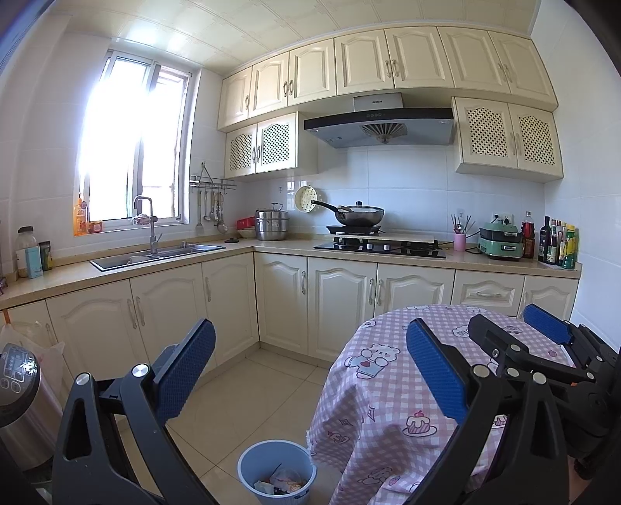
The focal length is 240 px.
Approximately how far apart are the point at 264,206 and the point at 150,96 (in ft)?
4.779

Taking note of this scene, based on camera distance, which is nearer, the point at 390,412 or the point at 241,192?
the point at 390,412

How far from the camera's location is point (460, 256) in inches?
45.17

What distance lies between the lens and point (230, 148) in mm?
1911

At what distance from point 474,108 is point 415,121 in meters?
0.453

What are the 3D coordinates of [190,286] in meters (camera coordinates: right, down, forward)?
(-0.624, 0.173, 1.128)

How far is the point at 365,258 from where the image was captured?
1.221 meters

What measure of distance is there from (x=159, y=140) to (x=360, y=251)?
175.2 centimetres

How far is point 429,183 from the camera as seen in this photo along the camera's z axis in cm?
150.6

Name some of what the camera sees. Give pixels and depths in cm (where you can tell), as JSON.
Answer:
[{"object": "floor", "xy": [268, 392], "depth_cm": 121.0}, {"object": "wall", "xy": [408, 175], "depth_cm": 157.2}, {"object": "sink", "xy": [155, 258]}, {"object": "steamer pot", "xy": [272, 225], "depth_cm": 185.5}, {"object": "cabinet doors", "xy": [342, 307], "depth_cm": 133.0}]

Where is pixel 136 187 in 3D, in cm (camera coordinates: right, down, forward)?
(-123.5, -46.4, 132.2)

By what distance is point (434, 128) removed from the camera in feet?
3.736

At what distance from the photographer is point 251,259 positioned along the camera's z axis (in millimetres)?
1563

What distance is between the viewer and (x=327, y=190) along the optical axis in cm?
188.1

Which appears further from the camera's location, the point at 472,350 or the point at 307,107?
the point at 307,107

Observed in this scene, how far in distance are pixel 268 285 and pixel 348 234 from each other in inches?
24.33

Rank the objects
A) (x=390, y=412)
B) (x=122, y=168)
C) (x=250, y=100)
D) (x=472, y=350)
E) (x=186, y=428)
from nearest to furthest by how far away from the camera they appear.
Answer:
1. (x=390, y=412)
2. (x=472, y=350)
3. (x=186, y=428)
4. (x=122, y=168)
5. (x=250, y=100)

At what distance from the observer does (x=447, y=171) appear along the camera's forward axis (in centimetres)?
142.9
